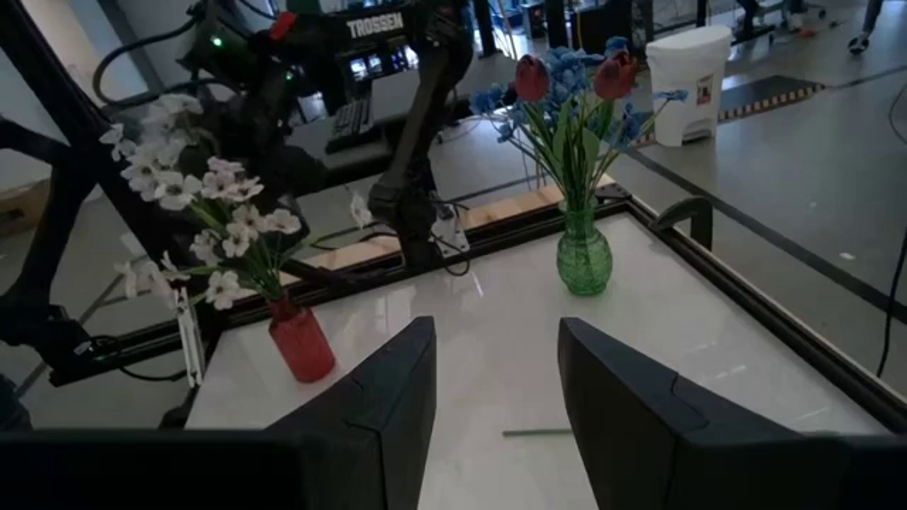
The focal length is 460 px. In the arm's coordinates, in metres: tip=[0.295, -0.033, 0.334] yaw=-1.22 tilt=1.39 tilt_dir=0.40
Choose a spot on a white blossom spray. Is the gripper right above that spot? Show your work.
White blossom spray: at (199, 199)
Spot straight below the gripper: below the picture
Error right in the picture ≈ -0.291 m
Error up in the picture ≈ 0.333 m
Picture right, in the arm's axes = (cos(yaw), sin(yaw)) = (cos(-1.22), sin(-1.22)) = (0.344, -0.939)
Picture up, in the arm's axes = (-sin(yaw), cos(yaw)) = (0.939, 0.344)
Move = error right × picture right + error up × picture up = -0.291 × (0.344, -0.939) + 0.333 × (0.939, 0.344) = (0.213, 0.388) m
Target = tip + move = (0.295, -0.033) + (0.213, 0.388) = (0.508, 0.355) m
Length of the move = √(0.213² + 0.388²) = 0.443 m
Lined up (within 0.02 m)? 0.443 ≥ 0.02, so no
